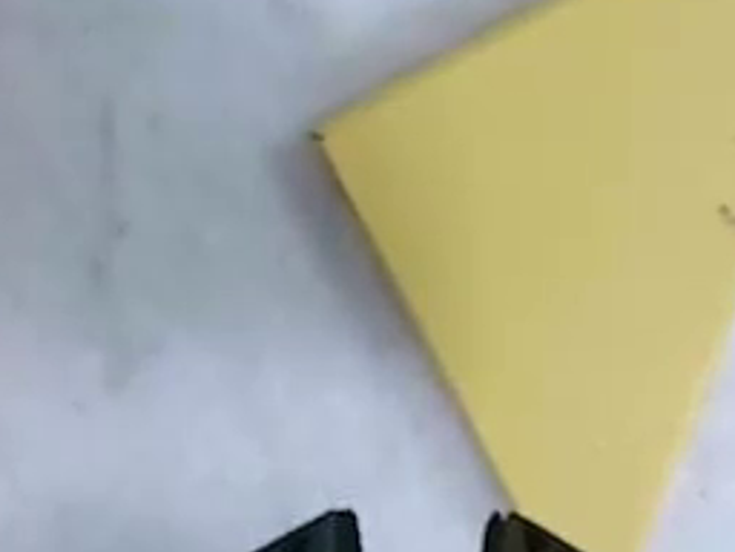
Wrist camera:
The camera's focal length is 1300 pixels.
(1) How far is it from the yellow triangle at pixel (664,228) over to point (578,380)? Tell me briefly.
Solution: approx 19 mm
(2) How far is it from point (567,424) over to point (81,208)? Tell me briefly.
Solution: approx 58 mm
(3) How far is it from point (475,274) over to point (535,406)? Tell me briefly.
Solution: approx 16 mm
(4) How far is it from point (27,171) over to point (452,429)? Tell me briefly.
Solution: approx 55 mm
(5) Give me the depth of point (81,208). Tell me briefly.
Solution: Depth: 144 mm.
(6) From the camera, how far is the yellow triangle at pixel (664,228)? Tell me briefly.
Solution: Approximately 135 mm.
